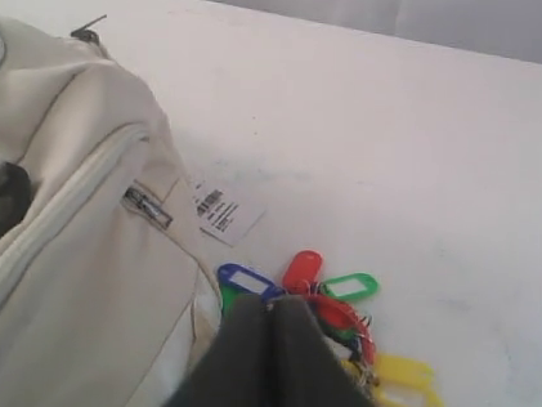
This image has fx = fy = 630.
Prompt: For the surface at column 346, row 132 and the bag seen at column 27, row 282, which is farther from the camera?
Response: the surface at column 346, row 132

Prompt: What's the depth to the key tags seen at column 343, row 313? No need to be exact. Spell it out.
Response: forty-five centimetres

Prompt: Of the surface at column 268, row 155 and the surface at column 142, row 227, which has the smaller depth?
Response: the surface at column 142, row 227

